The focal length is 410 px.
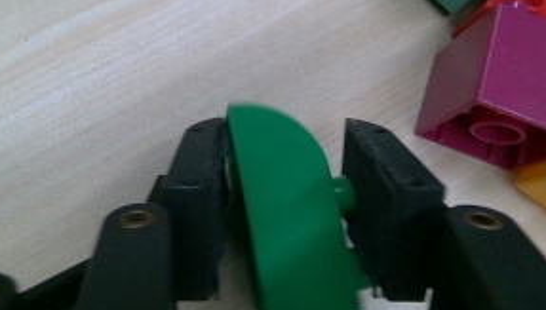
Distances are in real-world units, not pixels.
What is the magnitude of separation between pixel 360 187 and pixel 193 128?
3.9 cm

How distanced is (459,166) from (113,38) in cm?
11.2

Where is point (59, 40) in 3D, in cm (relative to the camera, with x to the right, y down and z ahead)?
(-6.5, -3.5, 12.0)

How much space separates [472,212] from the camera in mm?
73

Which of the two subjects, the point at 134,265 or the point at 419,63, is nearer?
the point at 134,265

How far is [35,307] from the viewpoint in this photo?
6.2 cm

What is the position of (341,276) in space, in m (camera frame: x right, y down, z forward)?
(0.013, 0.024, 0.084)

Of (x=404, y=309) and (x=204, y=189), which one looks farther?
(x=404, y=309)

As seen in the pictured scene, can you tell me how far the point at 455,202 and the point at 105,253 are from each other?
0.101m

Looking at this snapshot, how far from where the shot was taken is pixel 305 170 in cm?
9.0

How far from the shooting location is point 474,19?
0.125m

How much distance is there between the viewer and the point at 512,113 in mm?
97

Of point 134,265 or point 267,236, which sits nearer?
point 134,265

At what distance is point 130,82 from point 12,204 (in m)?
0.046

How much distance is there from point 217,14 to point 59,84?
52 millimetres

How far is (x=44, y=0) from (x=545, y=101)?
141mm

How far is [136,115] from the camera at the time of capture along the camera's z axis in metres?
0.118

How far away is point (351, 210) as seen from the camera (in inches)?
3.62

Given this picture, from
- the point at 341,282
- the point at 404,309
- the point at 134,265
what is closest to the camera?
the point at 134,265

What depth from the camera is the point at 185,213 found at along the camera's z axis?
72mm

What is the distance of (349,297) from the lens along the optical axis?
0.083 m

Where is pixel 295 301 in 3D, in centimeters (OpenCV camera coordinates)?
(0.4, 2.8, 8.2)

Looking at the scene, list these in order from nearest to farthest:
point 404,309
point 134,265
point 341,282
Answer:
point 134,265, point 341,282, point 404,309
